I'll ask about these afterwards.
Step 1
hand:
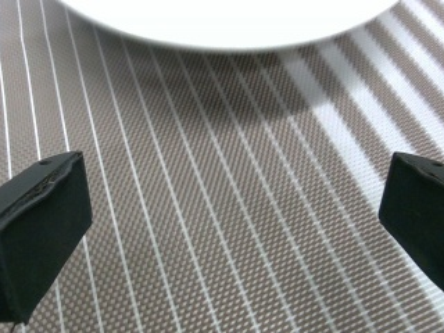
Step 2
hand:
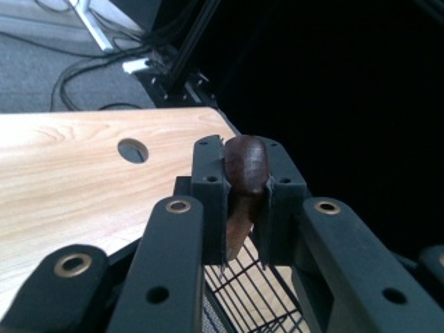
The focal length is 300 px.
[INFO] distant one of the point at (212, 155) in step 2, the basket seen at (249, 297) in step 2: the basket seen at (249, 297) in step 2
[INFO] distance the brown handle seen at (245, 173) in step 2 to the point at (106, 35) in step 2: 201.3 cm
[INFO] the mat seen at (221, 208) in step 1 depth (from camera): 12.5 cm
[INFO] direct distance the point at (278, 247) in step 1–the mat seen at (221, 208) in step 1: 2.7 cm
